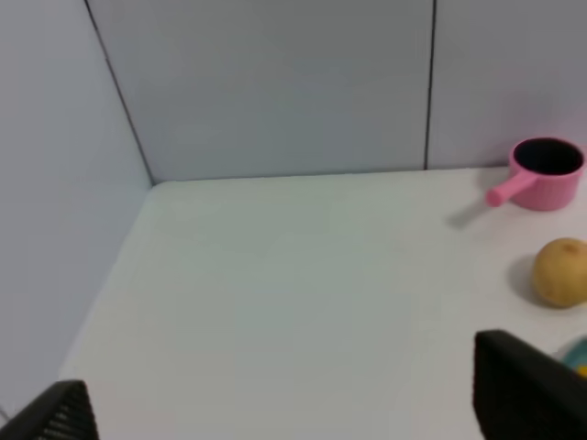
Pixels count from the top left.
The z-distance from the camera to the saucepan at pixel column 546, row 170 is 720 millimetres.
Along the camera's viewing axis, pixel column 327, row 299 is 630 millimetres out.
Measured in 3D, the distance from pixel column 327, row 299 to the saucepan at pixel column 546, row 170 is 335 millimetres.
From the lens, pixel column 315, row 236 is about 716 millimetres away.
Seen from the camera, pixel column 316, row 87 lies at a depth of 727 millimetres.
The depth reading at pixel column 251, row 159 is 809 millimetres.
